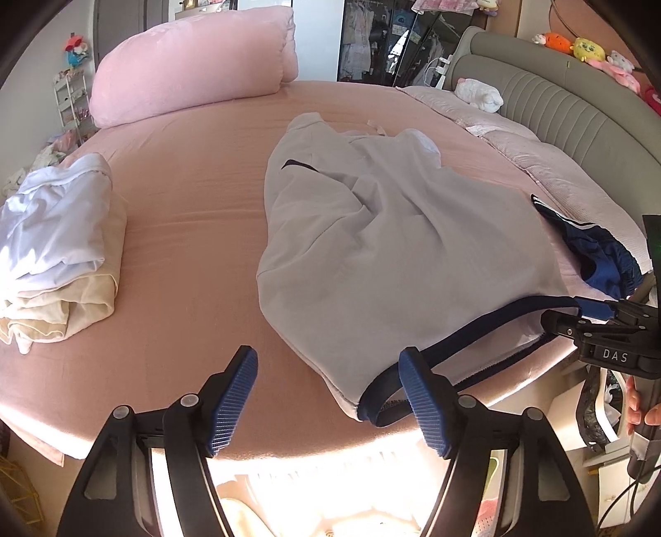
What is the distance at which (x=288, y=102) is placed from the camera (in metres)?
0.633

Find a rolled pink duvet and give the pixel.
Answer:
(194, 62)

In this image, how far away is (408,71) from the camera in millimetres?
1529

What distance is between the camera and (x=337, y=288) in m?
0.165

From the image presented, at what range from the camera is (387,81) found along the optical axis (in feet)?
5.333

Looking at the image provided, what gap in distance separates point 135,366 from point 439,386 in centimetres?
20.4

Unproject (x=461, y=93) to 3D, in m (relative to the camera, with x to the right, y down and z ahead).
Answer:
(0.678, -0.950, 0.883)

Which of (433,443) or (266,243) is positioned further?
(266,243)

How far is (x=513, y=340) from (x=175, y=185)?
0.448 meters

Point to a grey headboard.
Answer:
[578,116]

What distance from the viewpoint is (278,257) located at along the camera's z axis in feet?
0.584

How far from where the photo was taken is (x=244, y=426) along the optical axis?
13.8 cm

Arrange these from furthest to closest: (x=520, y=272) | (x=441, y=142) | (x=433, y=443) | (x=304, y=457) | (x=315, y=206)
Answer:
(x=441, y=142)
(x=315, y=206)
(x=520, y=272)
(x=304, y=457)
(x=433, y=443)

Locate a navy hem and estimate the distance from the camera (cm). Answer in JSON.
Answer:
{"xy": [475, 331], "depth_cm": 13.6}

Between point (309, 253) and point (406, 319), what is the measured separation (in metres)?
0.078

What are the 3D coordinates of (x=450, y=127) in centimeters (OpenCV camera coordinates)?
(40.7, -51.1, 65.3)

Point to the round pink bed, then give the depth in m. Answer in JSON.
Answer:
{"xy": [186, 174], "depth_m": 0.332}

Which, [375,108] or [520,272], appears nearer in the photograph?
[520,272]

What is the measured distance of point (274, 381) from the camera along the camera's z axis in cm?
15.9

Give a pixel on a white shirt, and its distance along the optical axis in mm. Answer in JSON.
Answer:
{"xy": [393, 248], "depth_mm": 182}

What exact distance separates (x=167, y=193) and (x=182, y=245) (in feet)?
0.446

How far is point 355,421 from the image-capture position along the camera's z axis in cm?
14.6
